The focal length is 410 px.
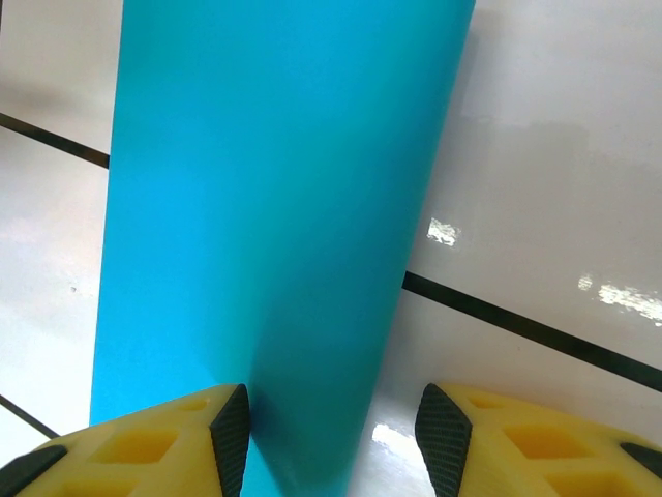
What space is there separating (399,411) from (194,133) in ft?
0.268

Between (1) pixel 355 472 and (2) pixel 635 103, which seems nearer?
(2) pixel 635 103

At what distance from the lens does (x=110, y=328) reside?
0.122m

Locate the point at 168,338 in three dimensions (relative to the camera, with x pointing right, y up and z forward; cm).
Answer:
(-4.4, -2.3, 11.1)

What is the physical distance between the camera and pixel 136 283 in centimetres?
11.4

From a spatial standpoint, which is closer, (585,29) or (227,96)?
(585,29)

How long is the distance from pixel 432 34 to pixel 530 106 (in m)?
0.022

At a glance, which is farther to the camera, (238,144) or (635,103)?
(238,144)

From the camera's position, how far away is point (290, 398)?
0.314 ft

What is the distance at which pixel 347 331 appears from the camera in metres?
0.088

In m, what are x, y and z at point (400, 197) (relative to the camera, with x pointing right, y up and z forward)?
(0.014, 0.011, 0.080)

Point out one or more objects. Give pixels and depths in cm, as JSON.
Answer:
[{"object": "paper", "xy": [269, 186], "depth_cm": 9.1}]

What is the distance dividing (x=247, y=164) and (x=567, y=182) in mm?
66

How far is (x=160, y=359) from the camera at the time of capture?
0.372 feet

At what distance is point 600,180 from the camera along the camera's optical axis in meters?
0.073

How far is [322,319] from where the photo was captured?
90mm

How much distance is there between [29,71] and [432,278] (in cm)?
12.9

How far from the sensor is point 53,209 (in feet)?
0.410
